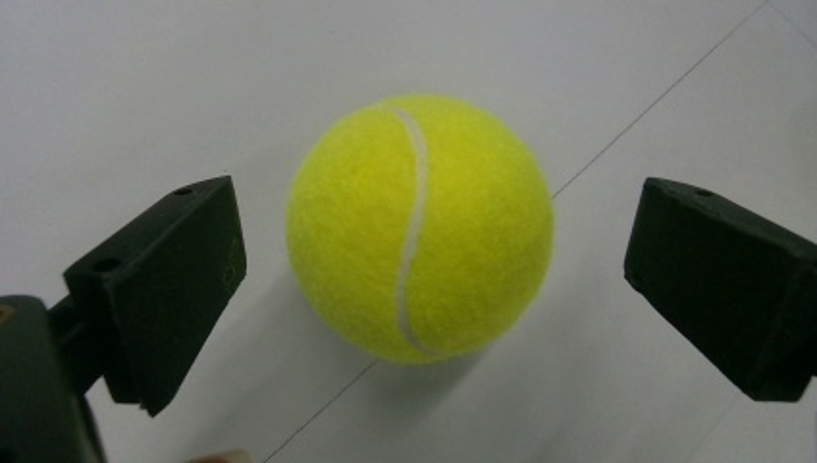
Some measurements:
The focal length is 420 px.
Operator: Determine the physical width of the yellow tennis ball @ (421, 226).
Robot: 2.3 in.
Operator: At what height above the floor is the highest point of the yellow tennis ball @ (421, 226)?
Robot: 2.5 in.
